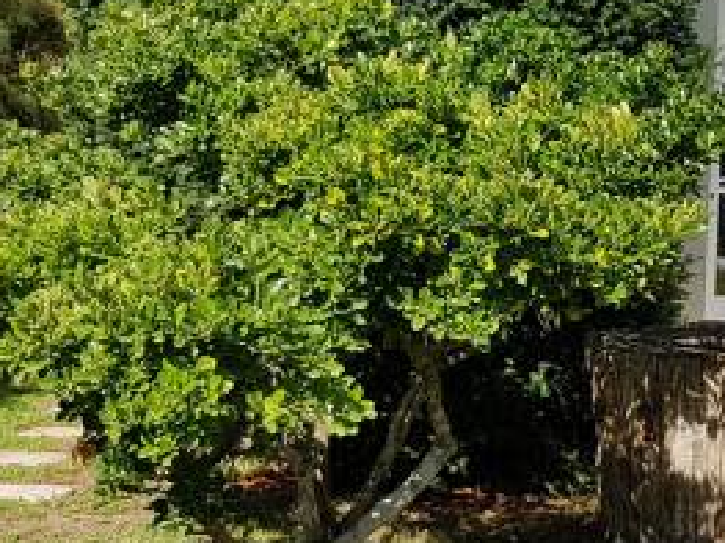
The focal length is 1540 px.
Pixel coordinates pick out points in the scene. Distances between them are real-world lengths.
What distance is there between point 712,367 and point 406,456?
168 cm

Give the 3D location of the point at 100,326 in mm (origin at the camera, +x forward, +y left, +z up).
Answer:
(3717, 602, -129)

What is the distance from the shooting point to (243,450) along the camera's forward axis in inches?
192

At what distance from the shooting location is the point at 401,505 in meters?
4.68

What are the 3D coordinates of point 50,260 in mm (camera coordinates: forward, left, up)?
(3972, 762, 27)

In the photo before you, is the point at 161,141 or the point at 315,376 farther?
the point at 161,141

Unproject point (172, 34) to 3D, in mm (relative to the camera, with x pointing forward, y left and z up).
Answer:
(4681, 553, 702)

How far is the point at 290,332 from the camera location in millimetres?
3754

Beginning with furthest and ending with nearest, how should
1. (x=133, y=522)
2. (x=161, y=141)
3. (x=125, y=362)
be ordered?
1. (x=133, y=522)
2. (x=161, y=141)
3. (x=125, y=362)

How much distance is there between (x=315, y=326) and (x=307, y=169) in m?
0.45

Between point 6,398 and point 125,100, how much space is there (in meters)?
4.96

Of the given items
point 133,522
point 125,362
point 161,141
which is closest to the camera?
point 125,362

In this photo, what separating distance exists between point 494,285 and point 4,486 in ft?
12.3

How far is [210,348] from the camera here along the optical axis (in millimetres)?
3771

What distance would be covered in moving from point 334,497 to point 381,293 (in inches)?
116

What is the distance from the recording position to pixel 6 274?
3983 millimetres

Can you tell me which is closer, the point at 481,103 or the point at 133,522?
the point at 481,103

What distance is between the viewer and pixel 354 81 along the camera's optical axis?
14.2 feet

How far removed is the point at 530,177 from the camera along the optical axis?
4123 millimetres

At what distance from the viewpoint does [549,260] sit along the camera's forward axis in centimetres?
411

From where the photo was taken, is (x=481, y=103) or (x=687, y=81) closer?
(x=481, y=103)

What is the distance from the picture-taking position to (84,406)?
3.95 metres

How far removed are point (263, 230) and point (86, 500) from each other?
323 centimetres
